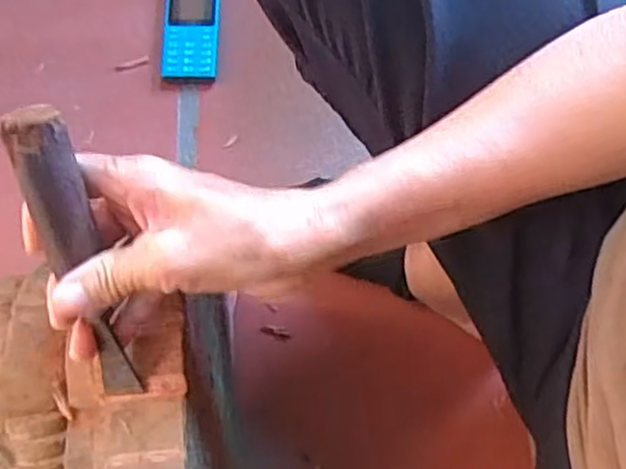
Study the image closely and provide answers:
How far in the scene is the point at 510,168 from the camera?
335mm

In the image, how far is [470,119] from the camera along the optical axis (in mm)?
339

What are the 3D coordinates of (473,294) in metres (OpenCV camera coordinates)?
(0.089, 0.033, 0.409)

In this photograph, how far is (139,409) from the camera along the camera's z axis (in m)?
0.369

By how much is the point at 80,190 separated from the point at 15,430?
0.478 feet

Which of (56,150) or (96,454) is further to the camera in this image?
(96,454)

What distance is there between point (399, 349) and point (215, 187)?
31.8cm

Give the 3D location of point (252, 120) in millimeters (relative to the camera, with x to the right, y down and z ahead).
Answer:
(-56, -106, 680)

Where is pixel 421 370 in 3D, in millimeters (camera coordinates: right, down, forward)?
(89, 111, 602)

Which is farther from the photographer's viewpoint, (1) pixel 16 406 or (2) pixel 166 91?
(2) pixel 166 91

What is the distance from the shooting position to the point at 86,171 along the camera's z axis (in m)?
0.333

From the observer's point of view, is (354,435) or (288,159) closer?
(354,435)

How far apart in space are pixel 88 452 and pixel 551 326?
0.826 feet

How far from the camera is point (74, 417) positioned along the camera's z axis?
1.261 feet

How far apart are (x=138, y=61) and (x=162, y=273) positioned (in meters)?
0.438

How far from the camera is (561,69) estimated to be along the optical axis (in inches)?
13.25

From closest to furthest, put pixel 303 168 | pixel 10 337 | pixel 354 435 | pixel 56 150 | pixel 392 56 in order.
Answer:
1. pixel 56 150
2. pixel 392 56
3. pixel 10 337
4. pixel 354 435
5. pixel 303 168

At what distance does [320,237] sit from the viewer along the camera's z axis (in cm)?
32.3

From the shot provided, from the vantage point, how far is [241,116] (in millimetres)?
682

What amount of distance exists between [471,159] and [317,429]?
12.58 inches

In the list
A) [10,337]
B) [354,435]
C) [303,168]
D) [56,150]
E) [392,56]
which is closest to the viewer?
[56,150]

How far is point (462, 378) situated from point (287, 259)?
0.330m

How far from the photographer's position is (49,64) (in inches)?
27.55
